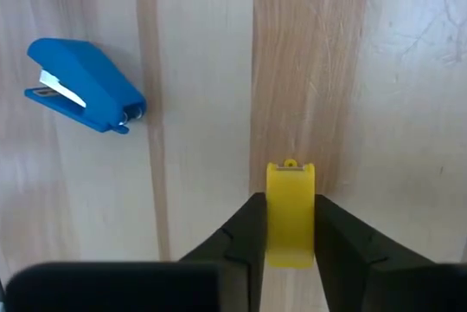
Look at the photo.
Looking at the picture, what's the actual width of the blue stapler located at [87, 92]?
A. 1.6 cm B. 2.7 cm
B. 2.7 cm
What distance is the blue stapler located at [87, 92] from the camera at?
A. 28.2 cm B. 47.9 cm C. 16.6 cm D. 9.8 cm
D. 9.8 cm
